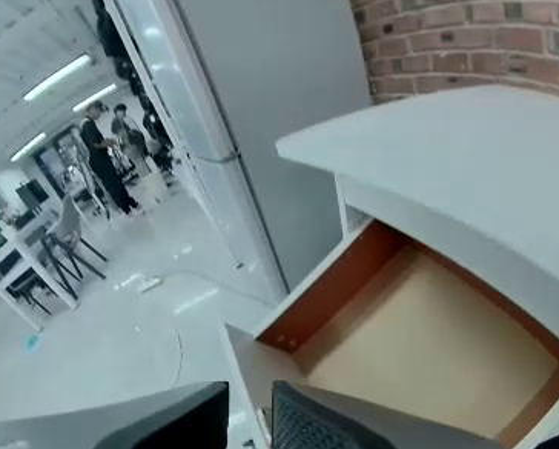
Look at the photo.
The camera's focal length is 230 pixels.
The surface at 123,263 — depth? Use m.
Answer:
Approximately 1.844 m
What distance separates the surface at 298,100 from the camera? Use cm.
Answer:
Approximately 63.8 cm
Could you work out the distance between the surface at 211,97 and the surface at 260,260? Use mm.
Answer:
Approximately 503 mm
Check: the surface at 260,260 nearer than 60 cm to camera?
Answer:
No
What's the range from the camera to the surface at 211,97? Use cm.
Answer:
Approximately 52.8 cm
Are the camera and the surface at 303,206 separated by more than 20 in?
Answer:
Yes
